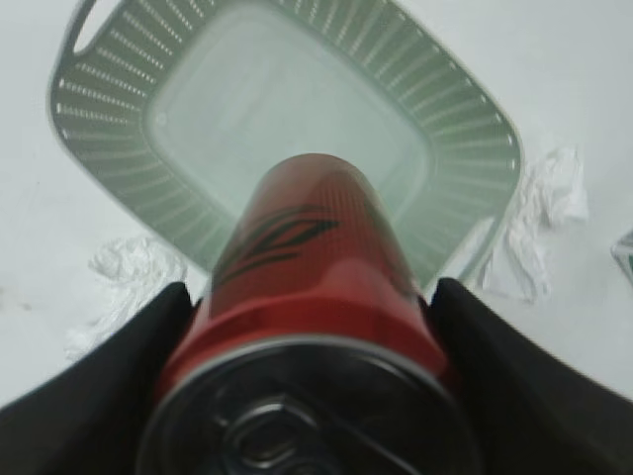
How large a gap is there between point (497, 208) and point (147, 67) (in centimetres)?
20.8

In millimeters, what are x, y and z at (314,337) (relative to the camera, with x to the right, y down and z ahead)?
(-1, 18, 74)

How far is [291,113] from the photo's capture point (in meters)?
0.307

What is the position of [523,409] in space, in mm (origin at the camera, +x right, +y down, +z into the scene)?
(29, 26, 68)

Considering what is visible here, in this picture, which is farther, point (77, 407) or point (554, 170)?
point (554, 170)

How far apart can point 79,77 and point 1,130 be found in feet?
0.354

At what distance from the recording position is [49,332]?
0.319 m

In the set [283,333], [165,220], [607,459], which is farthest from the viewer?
[165,220]

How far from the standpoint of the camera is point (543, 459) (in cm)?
6.2

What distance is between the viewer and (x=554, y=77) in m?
0.316

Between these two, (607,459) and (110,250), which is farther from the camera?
(110,250)

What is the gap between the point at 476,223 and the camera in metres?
0.250

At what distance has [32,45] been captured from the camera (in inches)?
11.73

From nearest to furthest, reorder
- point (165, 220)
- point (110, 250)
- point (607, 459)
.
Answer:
point (607, 459), point (165, 220), point (110, 250)

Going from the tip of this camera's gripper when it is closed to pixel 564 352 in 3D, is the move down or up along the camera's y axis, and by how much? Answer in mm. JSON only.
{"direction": "down", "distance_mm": 66}

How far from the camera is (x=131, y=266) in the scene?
30.1 centimetres

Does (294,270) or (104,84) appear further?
(104,84)

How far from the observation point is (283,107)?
306mm

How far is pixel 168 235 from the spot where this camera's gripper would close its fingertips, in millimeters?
144

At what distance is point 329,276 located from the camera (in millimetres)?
90

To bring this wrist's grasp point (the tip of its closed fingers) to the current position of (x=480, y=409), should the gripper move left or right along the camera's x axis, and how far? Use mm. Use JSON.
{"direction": "right", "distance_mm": 29}

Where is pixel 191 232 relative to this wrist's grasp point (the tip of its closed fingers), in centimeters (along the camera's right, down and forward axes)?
(-6.9, -1.9, 14.6)

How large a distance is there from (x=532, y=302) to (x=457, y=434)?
28.2 centimetres

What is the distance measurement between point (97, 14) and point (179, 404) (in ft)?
0.952

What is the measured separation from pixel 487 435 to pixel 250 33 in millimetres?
273

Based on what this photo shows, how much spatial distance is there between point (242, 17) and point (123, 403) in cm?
26.7

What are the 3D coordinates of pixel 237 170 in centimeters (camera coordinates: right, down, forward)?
(-5.2, -3.1, 31.0)
